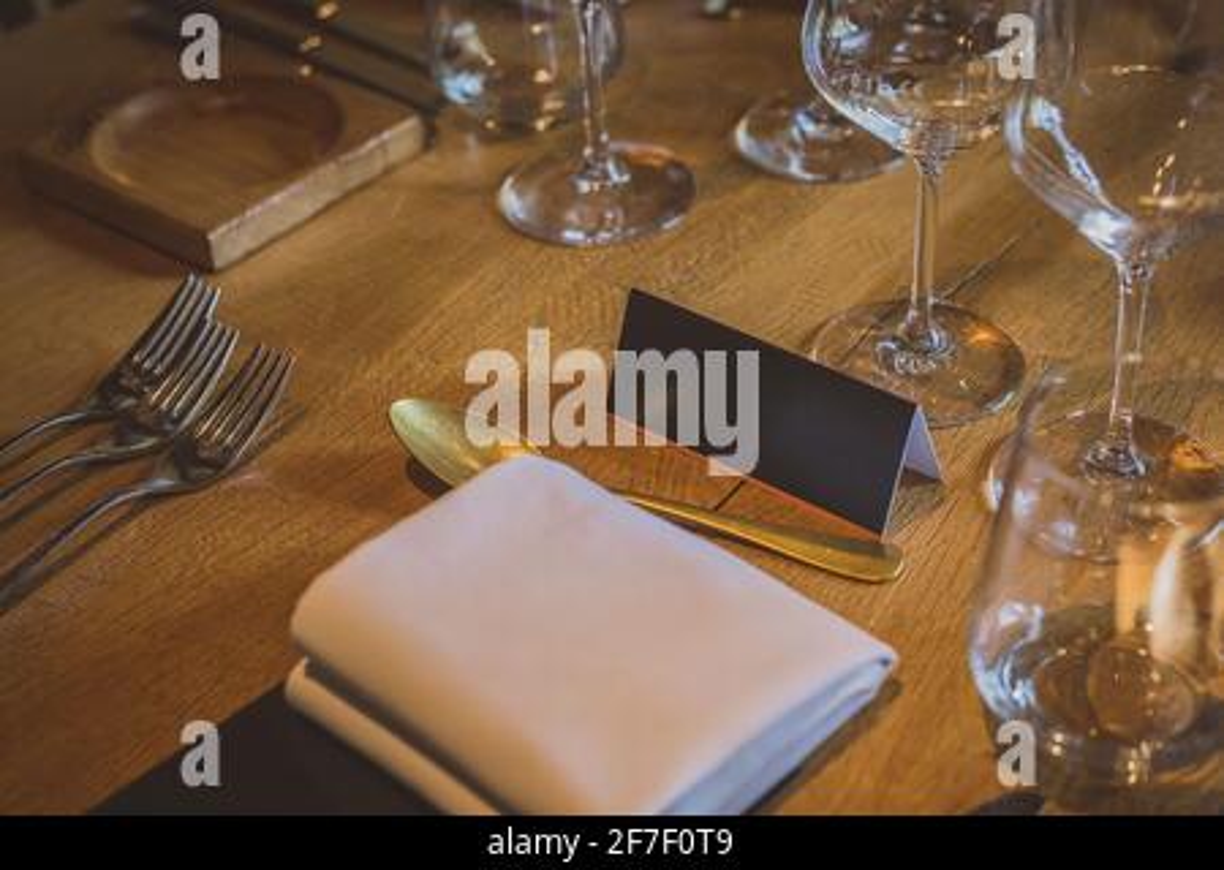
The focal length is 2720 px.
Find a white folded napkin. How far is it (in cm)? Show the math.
Position in the image: (572, 659)
Edge pixels: (295, 626), (871, 691)
Size in pixels = √((871 - 295)² + (691 - 626)²) = 580 px
Real size ≈ 17.6 cm
Depth = focal length × real size / size in pixels = 2720 × 17.6 / 580 = 82.5 cm
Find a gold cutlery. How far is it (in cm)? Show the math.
Position in the image: (471, 460)
Edge pixels: (395, 422), (896, 575)
Size in pixels = √((896 - 395)² + (575 - 422)²) = 524 px
Real size ≈ 18.4 cm
Depth = focal length × real size / size in pixels = 2720 × 18.4 / 524 = 95.5 cm
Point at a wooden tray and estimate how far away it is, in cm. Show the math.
Position in the image: (221, 159)
Edge pixels: (31, 183), (425, 134)
Size in pixels = √((425 - 31)² + (183 - 134)²) = 397 px
Real size ≈ 16.9 cm
Depth = focal length × real size / size in pixels = 2720 × 16.9 / 397 = 115.8 cm
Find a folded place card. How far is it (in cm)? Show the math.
Position in the image: (779, 409)
Edge pixels: (618, 343), (937, 477)
Size in pixels = √((937 - 618)² + (477 - 343)²) = 346 px
Real size ≈ 11.9 cm
Depth = focal length × real size / size in pixels = 2720 × 11.9 / 346 = 93.5 cm
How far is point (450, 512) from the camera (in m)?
0.873
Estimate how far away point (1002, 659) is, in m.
0.835
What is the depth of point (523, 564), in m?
0.855
